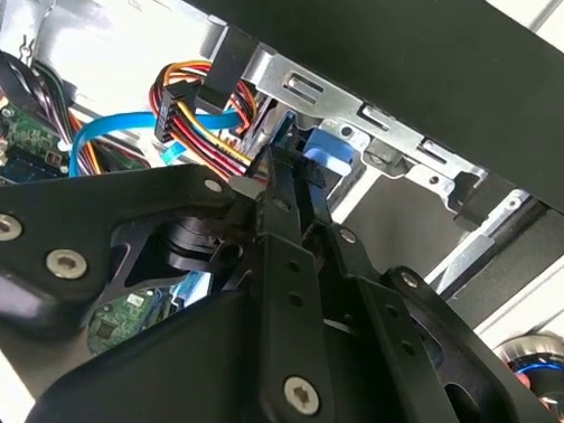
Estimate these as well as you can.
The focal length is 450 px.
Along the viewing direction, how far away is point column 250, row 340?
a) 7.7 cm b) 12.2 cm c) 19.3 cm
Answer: a
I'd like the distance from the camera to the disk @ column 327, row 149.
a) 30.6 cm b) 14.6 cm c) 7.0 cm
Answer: b
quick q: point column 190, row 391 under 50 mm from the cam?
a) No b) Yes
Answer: a
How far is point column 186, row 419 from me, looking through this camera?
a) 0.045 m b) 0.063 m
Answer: b
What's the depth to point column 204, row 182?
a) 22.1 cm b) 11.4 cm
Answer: b
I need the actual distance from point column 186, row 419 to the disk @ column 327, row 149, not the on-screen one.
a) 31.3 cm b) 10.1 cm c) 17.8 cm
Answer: b
